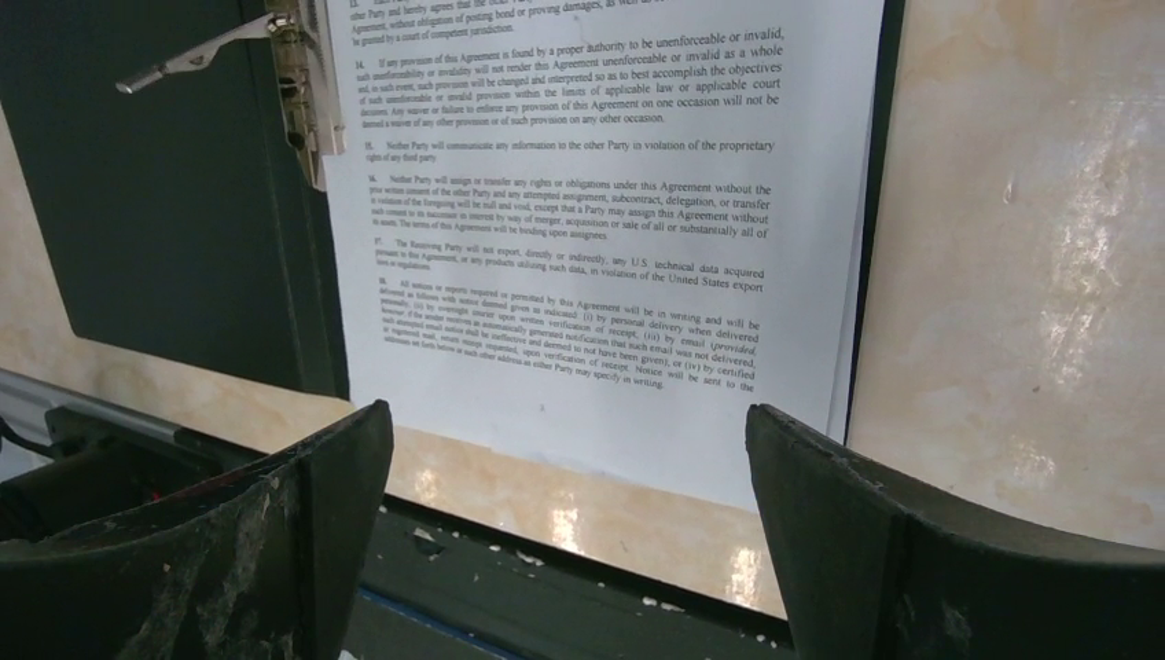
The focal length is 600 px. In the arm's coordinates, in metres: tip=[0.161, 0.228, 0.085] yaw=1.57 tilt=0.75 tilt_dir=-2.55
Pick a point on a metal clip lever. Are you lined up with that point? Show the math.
Metal clip lever: pixel (253, 30)
Where the gripper would land if lowered straight down: (664, 343)
Error right in the picture ≈ -0.183 m
Error up in the picture ≈ 0.116 m
Picture right, in the arm's axes = (cos(yaw), sin(yaw)) = (cos(1.57), sin(1.57)) = (0.001, 1.000)
Picture up, in the arm's axes = (-sin(yaw), cos(yaw)) = (-1.000, 0.001)
Move = error right * picture right + error up * picture up = -0.183 * (0.001, 1.000) + 0.116 * (-1.000, 0.001) = (-0.116, -0.183) m
Target = tip + move = (0.161, 0.228) + (-0.116, -0.183) = (0.045, 0.045) m
Distance to move = sqrt((-0.116)^2 + (-0.183)^2) = 0.217 m
Lined up (within 0.02 m)? 0.217 >= 0.02, so no
